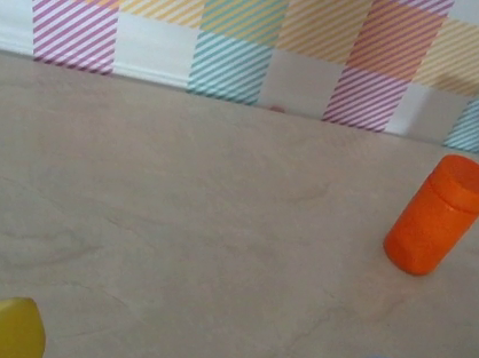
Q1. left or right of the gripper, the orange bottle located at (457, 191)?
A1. right

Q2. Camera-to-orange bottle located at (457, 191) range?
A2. approximately 35.6 cm

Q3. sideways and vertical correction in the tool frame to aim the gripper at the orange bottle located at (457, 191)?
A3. 15.4 cm to the right / 11.2 cm down

